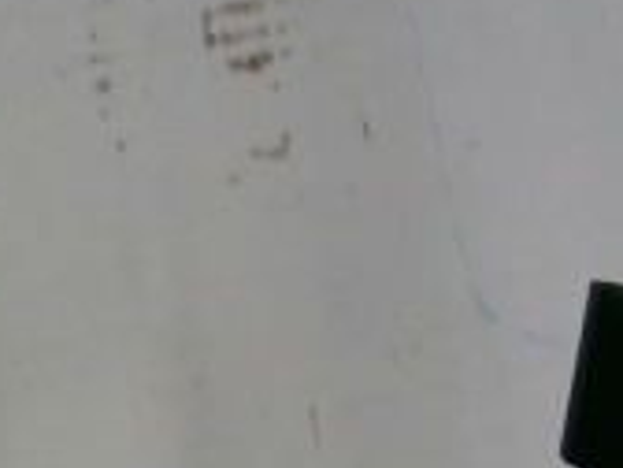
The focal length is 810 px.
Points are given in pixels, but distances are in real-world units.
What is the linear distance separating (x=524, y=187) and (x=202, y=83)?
0.121 metres

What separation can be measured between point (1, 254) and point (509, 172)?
18.2 centimetres

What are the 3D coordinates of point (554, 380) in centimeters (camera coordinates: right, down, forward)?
(8.1, 5.1, 29.9)

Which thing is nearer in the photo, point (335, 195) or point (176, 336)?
point (176, 336)

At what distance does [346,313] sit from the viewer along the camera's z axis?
0.286m

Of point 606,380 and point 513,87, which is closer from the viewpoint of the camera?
point 606,380

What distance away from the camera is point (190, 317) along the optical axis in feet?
0.893

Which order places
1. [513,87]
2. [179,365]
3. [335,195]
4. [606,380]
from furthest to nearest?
[513,87] → [335,195] → [179,365] → [606,380]

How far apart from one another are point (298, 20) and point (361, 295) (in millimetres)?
102

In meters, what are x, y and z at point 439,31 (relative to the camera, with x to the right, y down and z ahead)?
(0.044, -0.073, 0.313)

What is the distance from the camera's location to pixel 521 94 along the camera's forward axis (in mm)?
316

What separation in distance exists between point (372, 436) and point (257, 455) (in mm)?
40

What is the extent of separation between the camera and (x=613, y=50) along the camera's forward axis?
32.8 cm

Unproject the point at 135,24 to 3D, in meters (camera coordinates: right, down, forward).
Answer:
(-0.063, -0.075, 0.286)

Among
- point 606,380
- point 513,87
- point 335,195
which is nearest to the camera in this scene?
point 606,380

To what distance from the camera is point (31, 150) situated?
0.269m

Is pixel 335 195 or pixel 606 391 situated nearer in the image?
pixel 606 391

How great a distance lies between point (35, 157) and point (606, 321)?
0.214 metres

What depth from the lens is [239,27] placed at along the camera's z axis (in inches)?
11.60

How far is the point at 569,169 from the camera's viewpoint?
0.315 m

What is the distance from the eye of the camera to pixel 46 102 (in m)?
0.273

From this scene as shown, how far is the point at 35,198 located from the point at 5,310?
4.0cm

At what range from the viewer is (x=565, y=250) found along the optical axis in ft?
1.014
